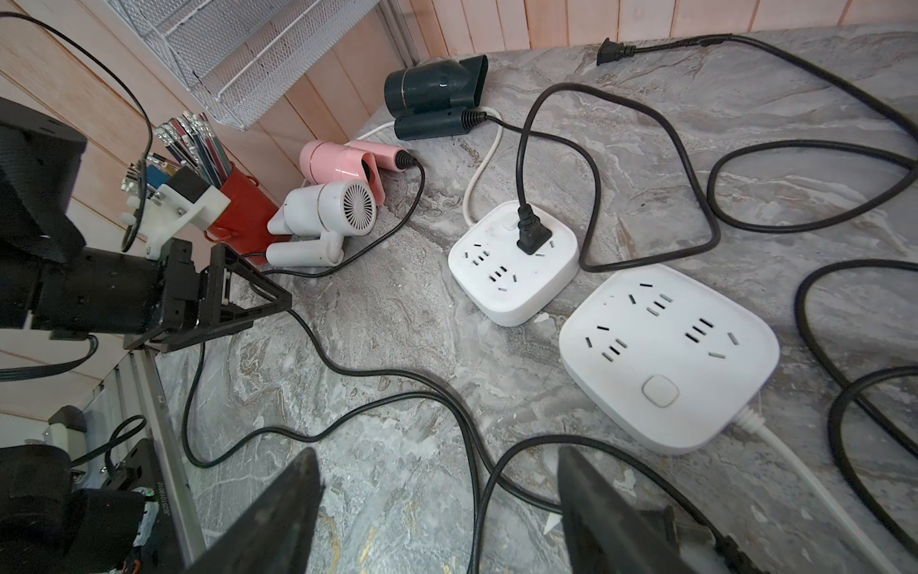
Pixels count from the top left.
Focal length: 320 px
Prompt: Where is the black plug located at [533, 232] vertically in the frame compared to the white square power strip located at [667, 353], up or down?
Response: up

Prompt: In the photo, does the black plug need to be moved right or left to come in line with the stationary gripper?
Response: left

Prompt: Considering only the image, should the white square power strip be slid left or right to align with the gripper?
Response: left

